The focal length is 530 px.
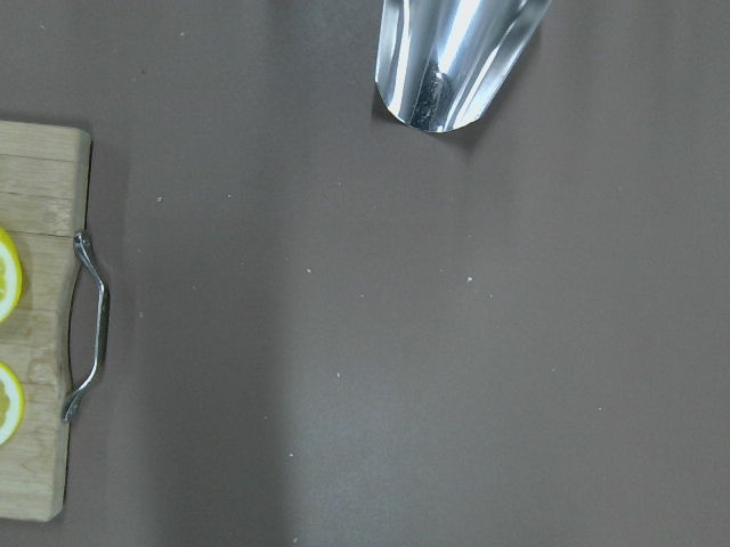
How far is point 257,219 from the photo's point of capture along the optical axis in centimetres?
33.5

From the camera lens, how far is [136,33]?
328 mm

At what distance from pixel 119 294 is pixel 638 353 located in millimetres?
337

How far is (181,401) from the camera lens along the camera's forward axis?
338 mm

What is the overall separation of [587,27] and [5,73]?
0.367 meters

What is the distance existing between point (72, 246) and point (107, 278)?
2.8cm

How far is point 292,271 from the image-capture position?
0.337m

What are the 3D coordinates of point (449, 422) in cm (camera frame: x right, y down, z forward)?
(5.4, 9.8, 34.3)

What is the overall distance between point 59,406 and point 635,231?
0.377 meters

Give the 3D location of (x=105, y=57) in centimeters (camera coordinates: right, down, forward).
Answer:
(-16.3, -13.4, 32.8)

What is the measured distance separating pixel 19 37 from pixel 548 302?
0.373 metres

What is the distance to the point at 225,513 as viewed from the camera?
13.44 inches

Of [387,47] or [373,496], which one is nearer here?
[387,47]

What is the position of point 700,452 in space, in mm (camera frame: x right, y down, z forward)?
(222, 121, 349)

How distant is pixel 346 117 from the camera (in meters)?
0.333

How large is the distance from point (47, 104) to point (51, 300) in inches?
4.83

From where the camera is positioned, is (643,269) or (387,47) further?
(643,269)

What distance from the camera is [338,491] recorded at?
1.126 feet

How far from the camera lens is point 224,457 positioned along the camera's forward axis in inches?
13.39

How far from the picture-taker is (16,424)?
315 mm

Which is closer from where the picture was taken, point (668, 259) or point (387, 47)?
point (387, 47)
